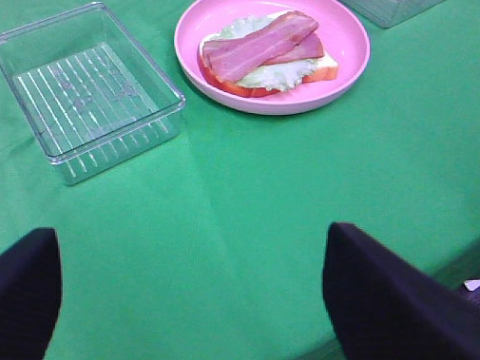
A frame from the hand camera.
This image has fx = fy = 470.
Q1. Left of the end effector or right of it, where's the bacon strip at 233,60? Tell me briefly.
A1. That's right.

Q2. Robot, is the green cloth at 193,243 under 10 cm from your finger tips? Yes or no?
A2. no

Q3. How deep is the bacon strip at 233,60 relative to the fingertips, in the gripper's pointing direction? Tell me briefly.
A3. Looks like 38.8 cm.

